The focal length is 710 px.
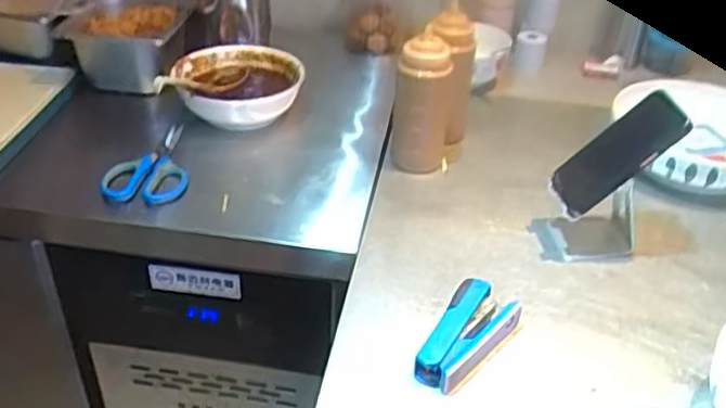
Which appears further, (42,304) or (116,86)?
(116,86)

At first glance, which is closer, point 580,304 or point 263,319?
point 580,304

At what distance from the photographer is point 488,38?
1085 mm

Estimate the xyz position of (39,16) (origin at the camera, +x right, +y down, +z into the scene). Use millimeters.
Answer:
(-441, -255, 971)

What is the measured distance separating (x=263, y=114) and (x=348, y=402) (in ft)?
1.417

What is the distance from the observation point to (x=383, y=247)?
0.780 metres

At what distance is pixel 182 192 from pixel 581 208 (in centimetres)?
44.3

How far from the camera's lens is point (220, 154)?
2.959 ft

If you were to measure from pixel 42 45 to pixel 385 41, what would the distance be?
569 mm

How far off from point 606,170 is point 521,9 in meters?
0.583

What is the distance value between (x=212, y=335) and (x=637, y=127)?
552 millimetres

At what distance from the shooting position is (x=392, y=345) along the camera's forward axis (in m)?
0.678

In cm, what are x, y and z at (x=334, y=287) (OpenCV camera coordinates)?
(-3.2, 9.3, 80.4)

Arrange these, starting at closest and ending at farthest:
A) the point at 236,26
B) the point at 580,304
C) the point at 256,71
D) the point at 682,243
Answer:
the point at 580,304 < the point at 682,243 < the point at 256,71 < the point at 236,26

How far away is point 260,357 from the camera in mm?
903

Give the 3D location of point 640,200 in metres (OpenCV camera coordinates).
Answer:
(0.353, -0.005, 0.905)

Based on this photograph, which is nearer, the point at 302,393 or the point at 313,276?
the point at 313,276

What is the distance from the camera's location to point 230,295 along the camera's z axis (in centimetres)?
83.8

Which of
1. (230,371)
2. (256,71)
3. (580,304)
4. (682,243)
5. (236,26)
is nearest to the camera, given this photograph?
(580,304)

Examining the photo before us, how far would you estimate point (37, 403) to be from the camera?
3.310 feet

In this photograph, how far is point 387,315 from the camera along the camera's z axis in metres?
0.707

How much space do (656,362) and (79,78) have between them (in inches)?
32.24

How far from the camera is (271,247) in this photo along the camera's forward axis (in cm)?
77.4
